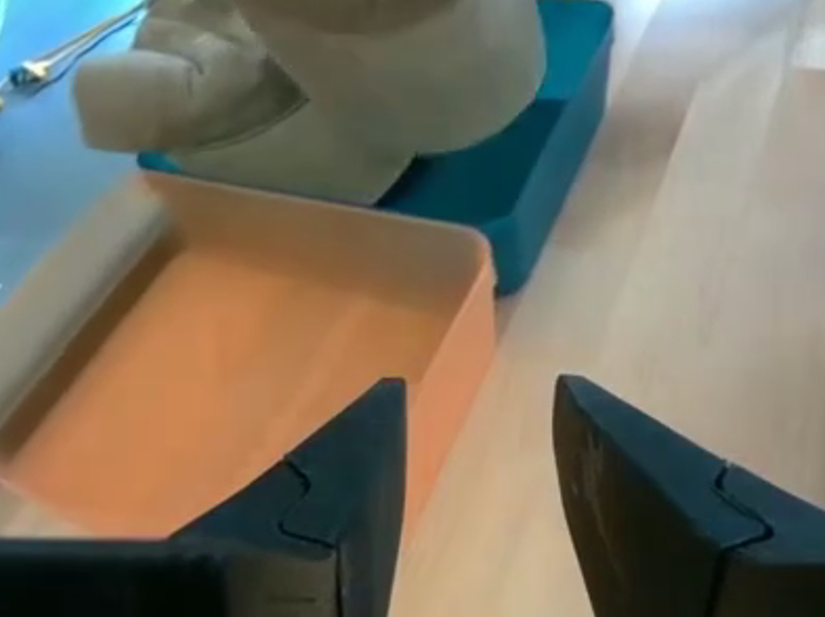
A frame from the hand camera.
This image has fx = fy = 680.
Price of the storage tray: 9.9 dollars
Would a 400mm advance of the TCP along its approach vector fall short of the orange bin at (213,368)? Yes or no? no
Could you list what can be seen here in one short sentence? An empty orange bin, a teal bin, a pale beige object, some wires and dark gripper fingers are visible around a light wooden surface.
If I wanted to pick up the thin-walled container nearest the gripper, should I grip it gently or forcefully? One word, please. Gently
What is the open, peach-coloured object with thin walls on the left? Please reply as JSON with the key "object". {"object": "bin"}
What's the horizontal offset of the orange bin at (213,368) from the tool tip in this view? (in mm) 121mm left
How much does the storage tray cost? The storage tray costs 9.9 dollars.
